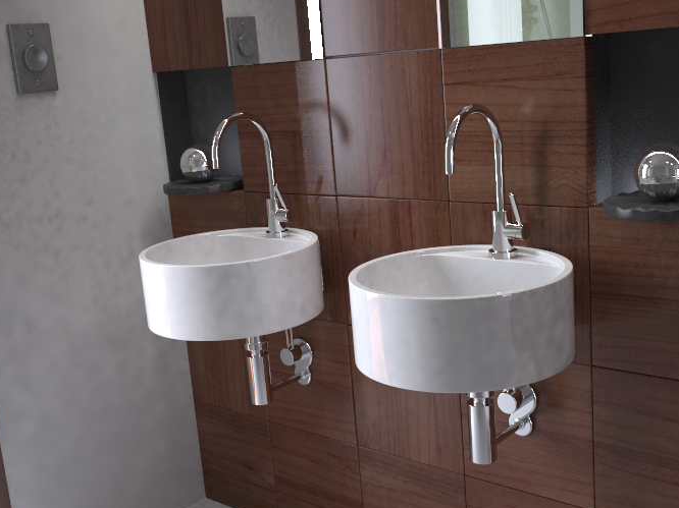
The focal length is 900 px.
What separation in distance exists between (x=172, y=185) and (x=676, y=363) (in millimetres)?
1343

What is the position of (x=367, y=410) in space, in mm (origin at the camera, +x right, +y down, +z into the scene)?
(69, 385, 2216)

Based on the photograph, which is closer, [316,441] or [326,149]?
[326,149]

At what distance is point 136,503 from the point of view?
8.33 feet

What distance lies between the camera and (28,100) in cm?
220

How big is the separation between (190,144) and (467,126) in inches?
39.8

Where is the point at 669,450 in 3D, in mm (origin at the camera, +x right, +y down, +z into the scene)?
(627, 374, 1720)

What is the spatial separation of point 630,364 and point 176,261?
1099 millimetres

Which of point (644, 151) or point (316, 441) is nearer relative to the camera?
point (644, 151)

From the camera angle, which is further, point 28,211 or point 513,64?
point 28,211

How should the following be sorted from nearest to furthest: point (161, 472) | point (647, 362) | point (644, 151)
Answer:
1. point (644, 151)
2. point (647, 362)
3. point (161, 472)

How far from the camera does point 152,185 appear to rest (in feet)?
8.20

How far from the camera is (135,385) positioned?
2.51m

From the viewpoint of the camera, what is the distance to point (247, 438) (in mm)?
2545

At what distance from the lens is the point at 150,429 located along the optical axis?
256 cm

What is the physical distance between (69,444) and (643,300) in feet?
4.91

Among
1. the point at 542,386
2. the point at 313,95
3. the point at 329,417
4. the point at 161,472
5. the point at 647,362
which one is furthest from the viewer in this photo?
the point at 161,472

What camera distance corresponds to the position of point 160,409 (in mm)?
2580

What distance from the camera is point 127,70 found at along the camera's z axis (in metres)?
2.41

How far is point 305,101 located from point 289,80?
0.07m

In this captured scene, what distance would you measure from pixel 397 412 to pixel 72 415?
862 millimetres

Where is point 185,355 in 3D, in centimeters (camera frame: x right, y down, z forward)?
(-45, 30, 263)

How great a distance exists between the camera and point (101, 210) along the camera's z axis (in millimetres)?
2379
